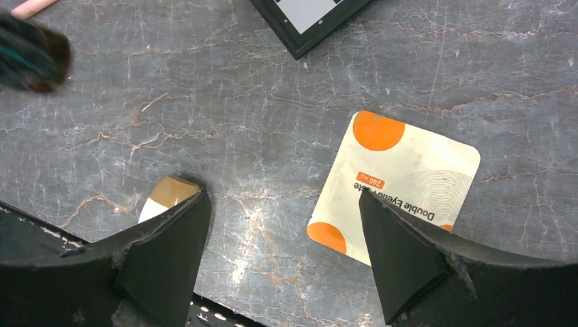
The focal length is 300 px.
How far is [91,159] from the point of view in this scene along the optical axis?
311 millimetres

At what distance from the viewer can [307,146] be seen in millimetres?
250

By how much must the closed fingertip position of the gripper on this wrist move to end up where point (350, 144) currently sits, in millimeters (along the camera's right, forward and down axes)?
(53, 90, -33)

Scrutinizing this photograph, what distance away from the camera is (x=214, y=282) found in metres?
0.265

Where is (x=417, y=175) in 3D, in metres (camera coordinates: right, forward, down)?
(0.099, 0.224, 0.008)

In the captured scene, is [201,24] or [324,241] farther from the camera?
[201,24]

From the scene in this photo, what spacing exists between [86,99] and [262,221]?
0.238m

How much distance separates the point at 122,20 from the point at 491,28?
346mm

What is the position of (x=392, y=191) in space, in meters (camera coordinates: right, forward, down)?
(0.081, 0.227, 0.021)

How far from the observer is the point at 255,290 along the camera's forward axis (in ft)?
0.833

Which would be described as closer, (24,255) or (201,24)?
(201,24)

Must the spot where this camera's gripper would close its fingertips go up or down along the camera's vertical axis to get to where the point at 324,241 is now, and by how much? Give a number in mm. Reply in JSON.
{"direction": "down", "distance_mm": 46}

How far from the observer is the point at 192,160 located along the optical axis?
0.279 meters

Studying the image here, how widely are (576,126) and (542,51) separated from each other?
0.190 feet

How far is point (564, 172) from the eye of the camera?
0.202m

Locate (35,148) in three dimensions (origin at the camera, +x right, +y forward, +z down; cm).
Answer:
(-28.7, 33.3, -1.9)

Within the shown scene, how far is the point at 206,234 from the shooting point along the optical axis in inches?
5.43

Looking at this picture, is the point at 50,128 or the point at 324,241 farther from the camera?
the point at 50,128

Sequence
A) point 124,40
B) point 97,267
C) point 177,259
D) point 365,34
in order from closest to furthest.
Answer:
point 97,267 → point 177,259 → point 365,34 → point 124,40

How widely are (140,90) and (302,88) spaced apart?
0.171 m

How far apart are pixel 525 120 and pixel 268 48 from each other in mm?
209

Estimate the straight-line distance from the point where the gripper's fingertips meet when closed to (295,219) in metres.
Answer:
0.104

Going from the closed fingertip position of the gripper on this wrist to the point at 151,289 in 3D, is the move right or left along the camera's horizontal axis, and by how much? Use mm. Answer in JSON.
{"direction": "left", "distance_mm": 38}

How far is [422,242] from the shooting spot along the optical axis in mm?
82

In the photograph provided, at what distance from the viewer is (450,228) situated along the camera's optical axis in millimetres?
216

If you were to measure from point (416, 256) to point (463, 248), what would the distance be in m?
0.013

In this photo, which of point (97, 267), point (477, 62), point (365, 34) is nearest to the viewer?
point (97, 267)
